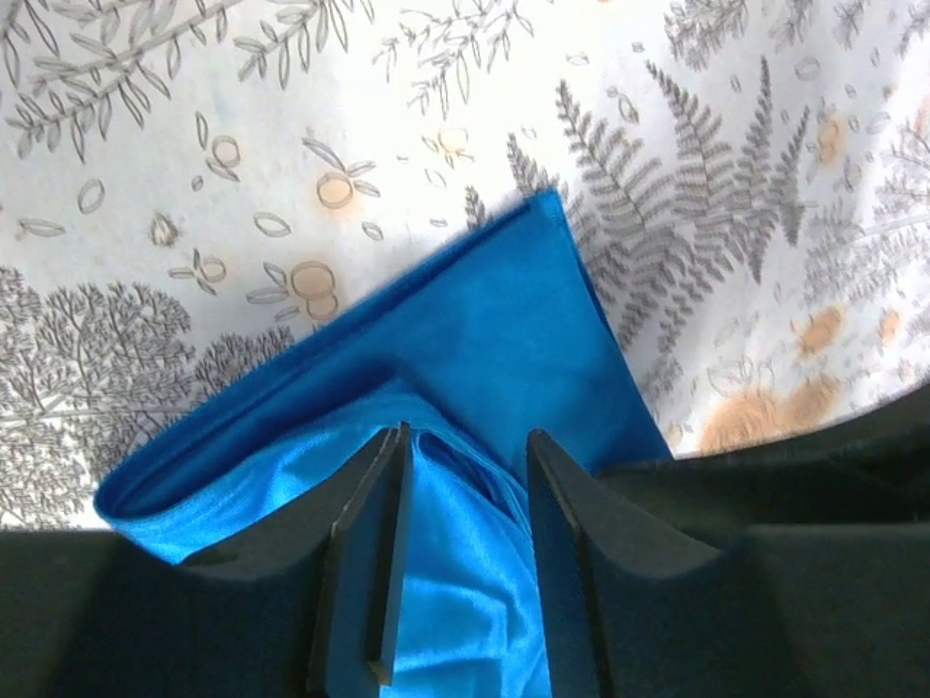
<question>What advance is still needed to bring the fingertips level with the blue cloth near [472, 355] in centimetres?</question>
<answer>about 3.8 cm</answer>
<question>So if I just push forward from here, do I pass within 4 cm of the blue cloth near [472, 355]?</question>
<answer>yes</answer>
